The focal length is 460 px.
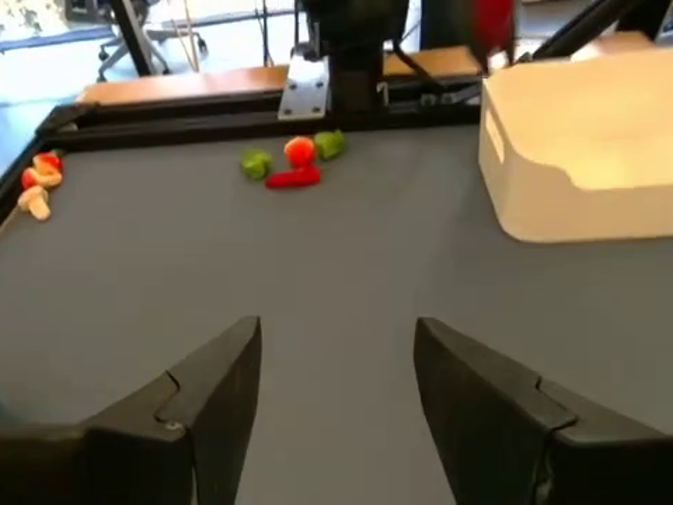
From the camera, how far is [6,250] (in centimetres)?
39.9

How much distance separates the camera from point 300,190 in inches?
16.68

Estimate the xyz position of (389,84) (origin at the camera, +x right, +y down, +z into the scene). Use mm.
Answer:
(54, -177, 486)

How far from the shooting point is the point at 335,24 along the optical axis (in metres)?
0.412

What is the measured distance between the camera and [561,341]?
30.3 cm

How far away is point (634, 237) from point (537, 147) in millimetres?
119

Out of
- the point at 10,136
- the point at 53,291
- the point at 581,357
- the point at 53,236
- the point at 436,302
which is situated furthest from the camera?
the point at 10,136

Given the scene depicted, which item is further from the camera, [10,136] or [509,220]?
[10,136]

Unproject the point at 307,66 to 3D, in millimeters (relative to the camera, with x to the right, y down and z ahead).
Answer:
(-36, -222, 543)

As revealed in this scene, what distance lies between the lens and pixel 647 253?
34.7cm

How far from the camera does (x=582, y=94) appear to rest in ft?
1.304

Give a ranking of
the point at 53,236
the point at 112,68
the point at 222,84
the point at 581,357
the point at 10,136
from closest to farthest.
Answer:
the point at 581,357 → the point at 53,236 → the point at 222,84 → the point at 10,136 → the point at 112,68

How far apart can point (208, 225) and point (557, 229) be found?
0.283 metres

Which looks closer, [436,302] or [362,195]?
[436,302]

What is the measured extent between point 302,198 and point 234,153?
0.109 meters

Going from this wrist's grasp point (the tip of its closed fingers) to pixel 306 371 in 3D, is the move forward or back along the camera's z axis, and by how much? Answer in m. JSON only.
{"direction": "forward", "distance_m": 0.191}

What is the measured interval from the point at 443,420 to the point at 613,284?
296mm

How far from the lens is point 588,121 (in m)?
0.414

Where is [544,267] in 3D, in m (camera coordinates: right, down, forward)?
(0.152, 0.011, 0.344)

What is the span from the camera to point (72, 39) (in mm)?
2865

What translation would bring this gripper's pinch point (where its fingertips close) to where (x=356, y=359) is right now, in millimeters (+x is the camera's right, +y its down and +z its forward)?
(11, 51, 194)

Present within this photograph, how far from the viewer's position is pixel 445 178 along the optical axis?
1.372ft

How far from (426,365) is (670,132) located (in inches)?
16.96

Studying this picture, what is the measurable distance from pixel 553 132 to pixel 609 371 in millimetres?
225

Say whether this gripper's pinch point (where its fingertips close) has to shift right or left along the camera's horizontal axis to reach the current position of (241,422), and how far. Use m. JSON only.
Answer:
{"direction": "left", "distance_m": 0.019}

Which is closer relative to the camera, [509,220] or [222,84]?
[509,220]

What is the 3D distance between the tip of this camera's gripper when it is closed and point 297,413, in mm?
192
